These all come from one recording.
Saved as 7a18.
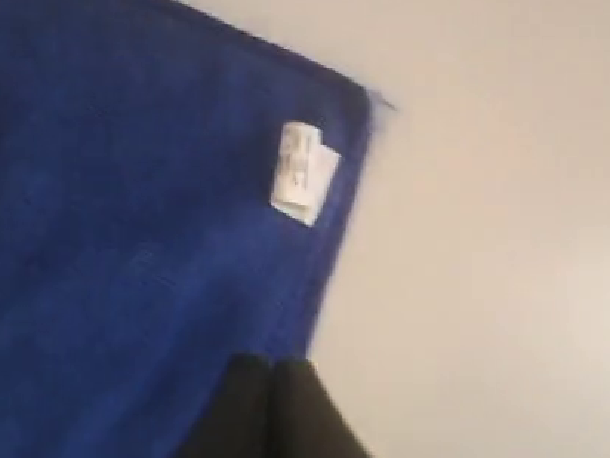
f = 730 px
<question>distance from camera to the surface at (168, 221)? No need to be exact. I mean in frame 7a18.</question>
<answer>Roughly 216 millimetres.</answer>
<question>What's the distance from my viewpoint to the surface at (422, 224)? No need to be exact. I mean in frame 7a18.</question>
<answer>Roughly 241 millimetres.</answer>
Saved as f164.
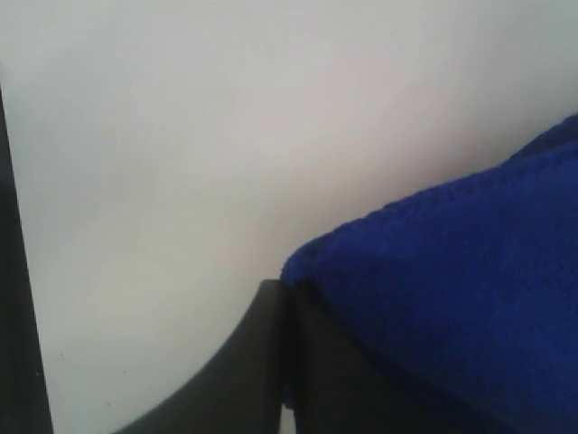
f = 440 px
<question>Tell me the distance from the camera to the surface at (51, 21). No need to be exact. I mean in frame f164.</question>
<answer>Roughly 326 millimetres.</answer>
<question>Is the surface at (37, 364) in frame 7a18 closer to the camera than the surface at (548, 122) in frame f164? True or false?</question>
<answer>False.</answer>
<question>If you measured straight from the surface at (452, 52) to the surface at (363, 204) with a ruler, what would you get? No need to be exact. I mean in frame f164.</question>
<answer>Roughly 68 millimetres.</answer>
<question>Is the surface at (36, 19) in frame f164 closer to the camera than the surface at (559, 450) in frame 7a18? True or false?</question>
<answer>False.</answer>
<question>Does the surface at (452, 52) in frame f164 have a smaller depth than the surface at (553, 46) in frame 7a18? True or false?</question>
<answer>True.</answer>
